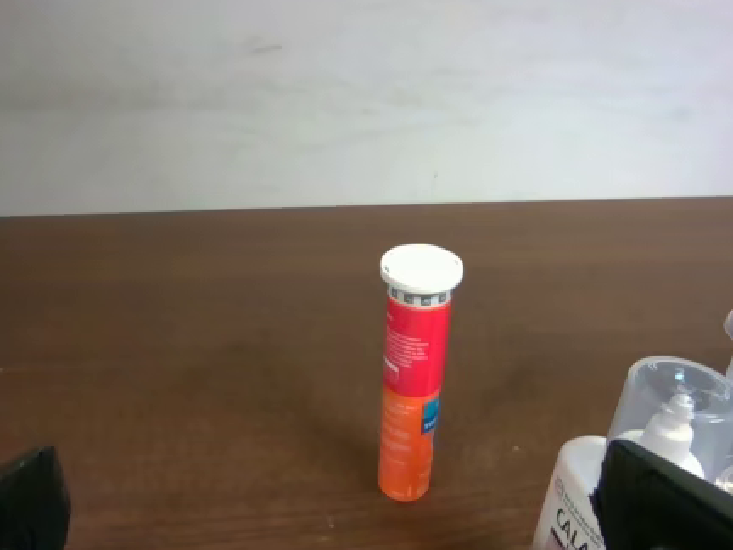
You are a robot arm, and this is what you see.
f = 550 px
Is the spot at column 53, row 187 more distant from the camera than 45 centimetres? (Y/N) Y.
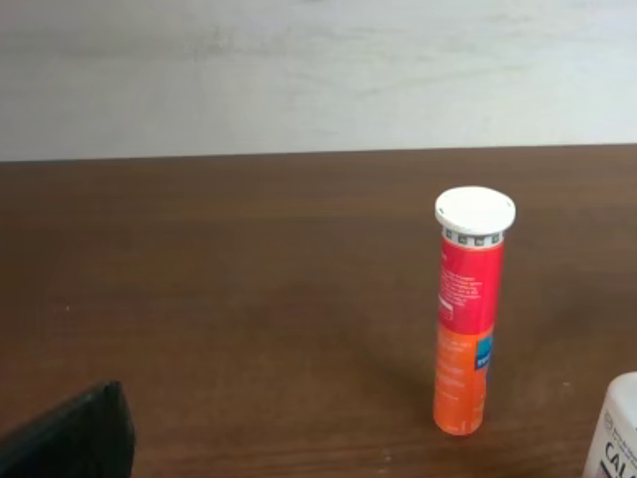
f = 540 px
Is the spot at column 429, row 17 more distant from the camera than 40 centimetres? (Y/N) Y.
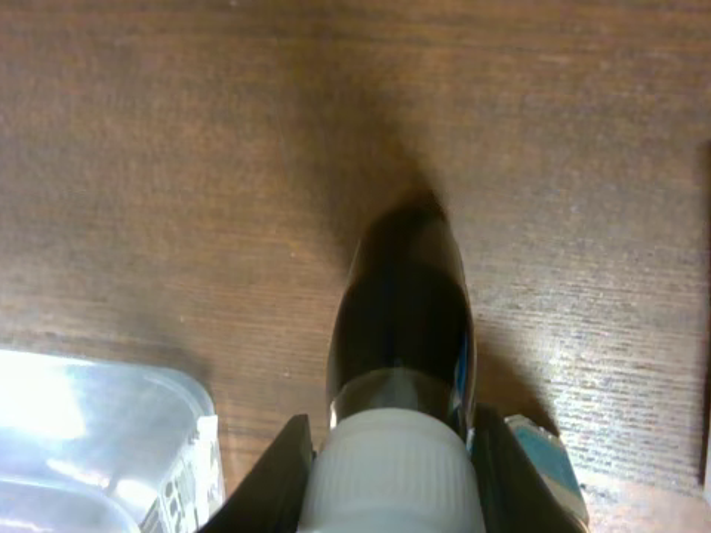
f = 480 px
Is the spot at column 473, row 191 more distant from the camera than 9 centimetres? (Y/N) Y.
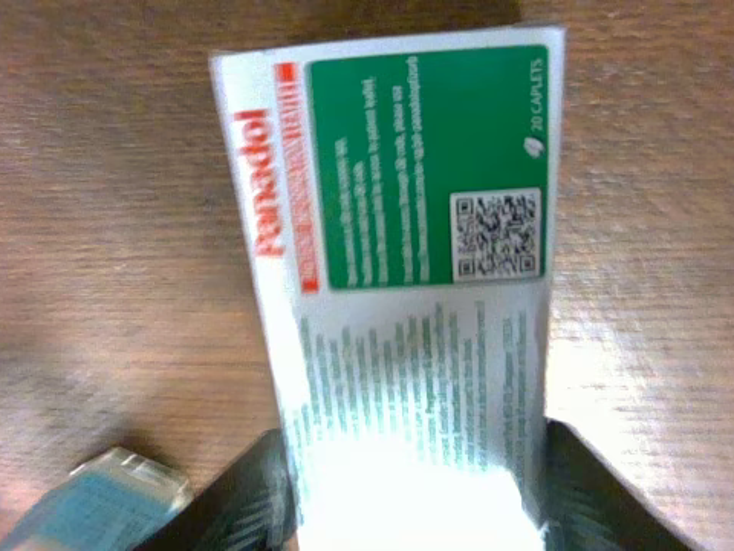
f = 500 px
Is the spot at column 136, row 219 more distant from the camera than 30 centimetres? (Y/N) N.
